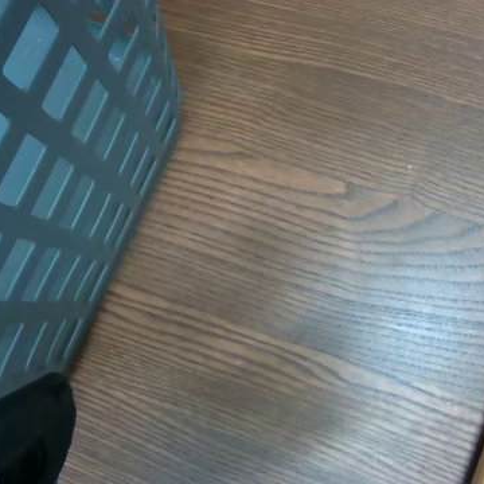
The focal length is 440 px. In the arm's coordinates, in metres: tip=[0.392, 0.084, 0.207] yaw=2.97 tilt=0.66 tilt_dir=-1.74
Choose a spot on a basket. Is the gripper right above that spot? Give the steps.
Basket: at (0, 175)
Spot straight below the gripper: (297, 356)
Gap right in the picture: about -0.102 m
Gap up in the picture: about 0.067 m
Picture right, in the arm's axes = (cos(yaw), sin(yaw)) = (cos(2.97), sin(2.97)) = (-0.985, 0.171)
Picture up, in the arm's axes = (-sin(yaw), cos(yaw)) = (-0.171, -0.985)
Move = gap right * picture right + gap up * picture up = -0.102 * (-0.985, 0.171) + 0.067 * (-0.171, -0.985) = (0.089, -0.083) m
Target = tip + move = (0.392, 0.084) + (0.089, -0.083) = (0.481, 0.001) m
Length of the move = sqrt(0.089^2 + (-0.083)^2) = 0.122 m
Lined up (within 0.02 m)? 0.122 >= 0.02, so no
